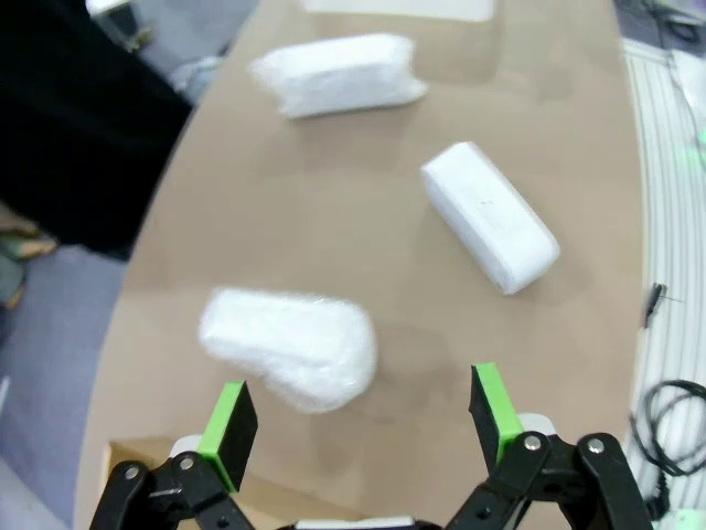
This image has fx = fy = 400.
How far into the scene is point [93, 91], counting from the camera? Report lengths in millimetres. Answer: Roughly 446 mm from the viewpoint.
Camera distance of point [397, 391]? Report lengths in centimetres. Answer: Point [397, 391] sits about 36.2 cm away.
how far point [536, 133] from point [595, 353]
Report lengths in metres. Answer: Roughly 0.250 m.
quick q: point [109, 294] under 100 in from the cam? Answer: yes
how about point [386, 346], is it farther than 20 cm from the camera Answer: yes
